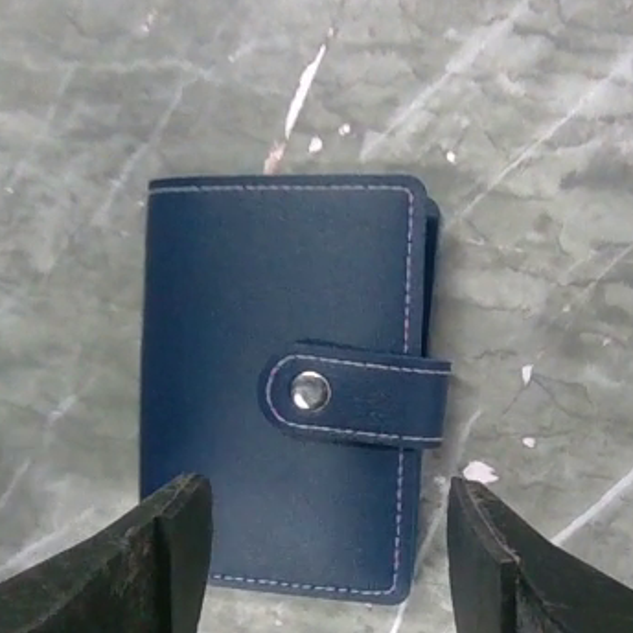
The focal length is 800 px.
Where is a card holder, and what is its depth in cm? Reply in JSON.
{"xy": [293, 409], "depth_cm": 19.1}
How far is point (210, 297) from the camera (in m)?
0.200
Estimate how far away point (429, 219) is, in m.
0.190
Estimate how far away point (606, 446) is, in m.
0.202
